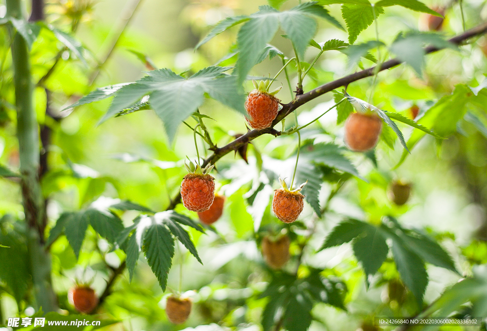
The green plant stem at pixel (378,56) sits 139 mm from the camera.
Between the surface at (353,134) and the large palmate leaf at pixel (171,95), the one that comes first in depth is the large palmate leaf at pixel (171,95).
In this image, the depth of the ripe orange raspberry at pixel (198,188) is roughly 171 mm.
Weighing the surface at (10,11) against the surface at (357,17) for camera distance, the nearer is the surface at (357,17).
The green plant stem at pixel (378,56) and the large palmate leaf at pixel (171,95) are 78 mm apart.
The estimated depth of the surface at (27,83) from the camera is 225 mm.
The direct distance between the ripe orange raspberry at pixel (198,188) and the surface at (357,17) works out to 104 mm.
